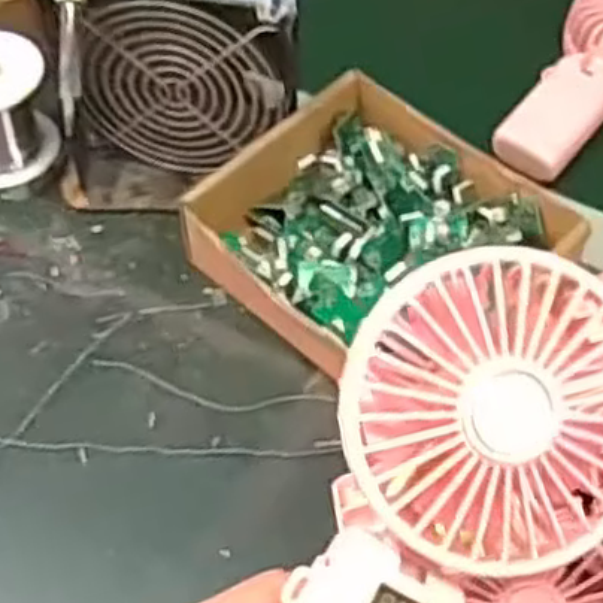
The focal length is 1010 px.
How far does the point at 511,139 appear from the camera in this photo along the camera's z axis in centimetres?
57.9

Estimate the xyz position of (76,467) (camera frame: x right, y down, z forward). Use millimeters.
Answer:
(-103, 76, 484)

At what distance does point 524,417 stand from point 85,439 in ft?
0.90

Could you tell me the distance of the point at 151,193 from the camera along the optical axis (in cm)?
58.2

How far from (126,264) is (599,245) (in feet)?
0.84

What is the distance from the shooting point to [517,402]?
0.901 ft

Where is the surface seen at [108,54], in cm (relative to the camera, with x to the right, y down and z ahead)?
(-9.9, -12.8, 52.2)

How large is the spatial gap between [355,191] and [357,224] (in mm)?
21

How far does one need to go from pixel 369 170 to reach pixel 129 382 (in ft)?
0.56

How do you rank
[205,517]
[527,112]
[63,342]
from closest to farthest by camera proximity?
[205,517] → [63,342] → [527,112]

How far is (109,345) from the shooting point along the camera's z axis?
0.52 m

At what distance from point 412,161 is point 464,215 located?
4.6 centimetres

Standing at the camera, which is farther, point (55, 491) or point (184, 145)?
point (184, 145)

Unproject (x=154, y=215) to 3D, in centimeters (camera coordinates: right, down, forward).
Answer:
(-8.2, -4.9, 57.2)

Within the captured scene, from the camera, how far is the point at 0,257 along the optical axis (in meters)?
0.55

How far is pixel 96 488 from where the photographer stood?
0.48 m

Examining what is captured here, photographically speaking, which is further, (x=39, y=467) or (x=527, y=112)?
(x=527, y=112)

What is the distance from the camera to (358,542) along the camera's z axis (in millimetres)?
289

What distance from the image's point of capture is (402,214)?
54.9 cm

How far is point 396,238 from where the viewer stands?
0.54 m

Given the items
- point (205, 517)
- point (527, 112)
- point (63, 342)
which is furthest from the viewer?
point (527, 112)

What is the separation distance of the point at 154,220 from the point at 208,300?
65 millimetres
